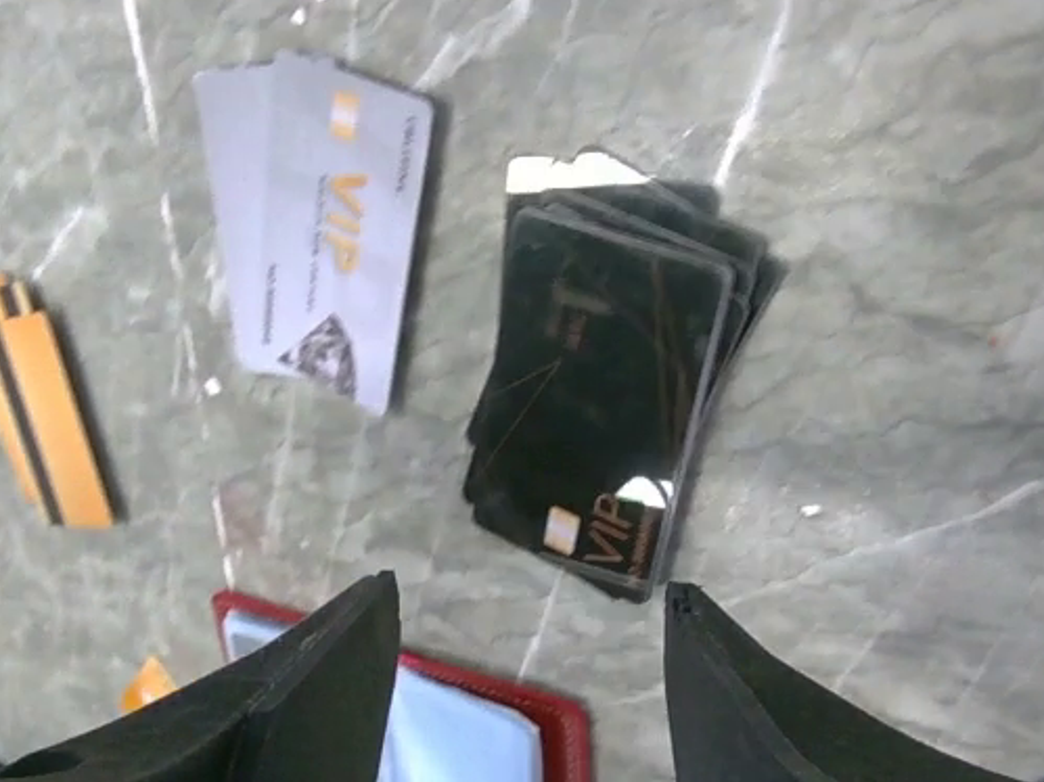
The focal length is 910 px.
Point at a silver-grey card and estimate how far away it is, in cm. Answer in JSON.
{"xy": [316, 226], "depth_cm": 24.6}
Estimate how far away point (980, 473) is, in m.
0.179
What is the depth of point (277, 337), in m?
0.270
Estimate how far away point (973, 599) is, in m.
0.188
